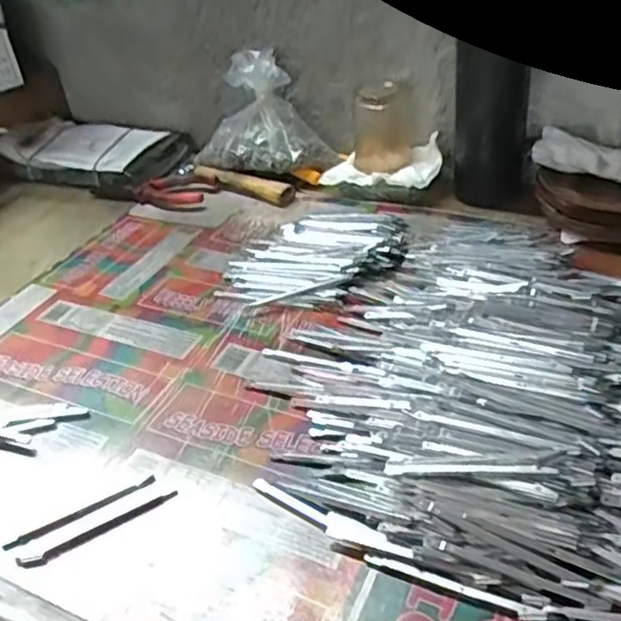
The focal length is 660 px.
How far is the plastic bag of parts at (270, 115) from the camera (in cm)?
71.3
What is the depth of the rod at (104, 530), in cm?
38.3
